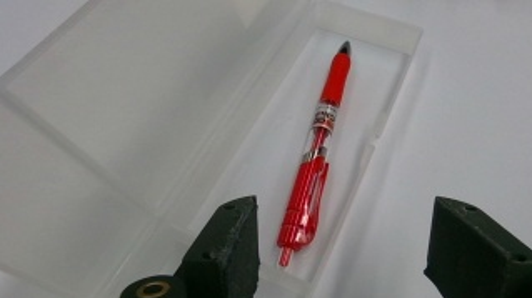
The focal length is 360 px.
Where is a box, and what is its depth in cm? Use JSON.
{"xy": [140, 125], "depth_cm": 15.0}
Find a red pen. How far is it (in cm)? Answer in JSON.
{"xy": [299, 223], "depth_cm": 16.7}
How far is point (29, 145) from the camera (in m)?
0.113
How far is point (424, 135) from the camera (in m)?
0.204
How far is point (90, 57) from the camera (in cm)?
12.5
